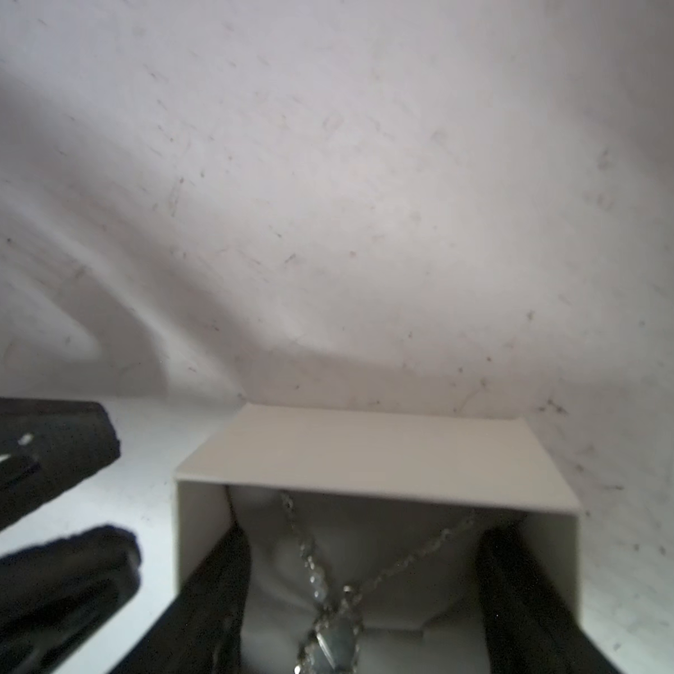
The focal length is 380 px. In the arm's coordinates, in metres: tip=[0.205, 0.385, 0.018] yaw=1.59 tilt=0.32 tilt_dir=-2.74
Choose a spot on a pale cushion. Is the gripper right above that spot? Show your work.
Pale cushion: at (417, 607)
Going straight down, the gripper lands at: (366, 548)
Error right in the picture ≈ 0.013 m
Error up in the picture ≈ -0.011 m
Picture right, in the arm's axes = (cos(yaw), sin(yaw)) = (cos(1.59), sin(1.59)) = (-0.019, 1.000)
Picture up, in the arm's axes = (-sin(yaw), cos(yaw)) = (-1.000, -0.019)
Move = error right × picture right + error up × picture up = 0.013 × (-0.019, 1.000) + (-0.011) × (-1.000, -0.019) = (0.011, 0.013) m
Target = tip + move = (0.205, 0.385) + (0.011, 0.013) = (0.216, 0.398) m
Length of the move = √(0.011² + 0.013²) = 0.017 m
Lined up (within 0.02 m)? 0.017 < 0.02, so yes
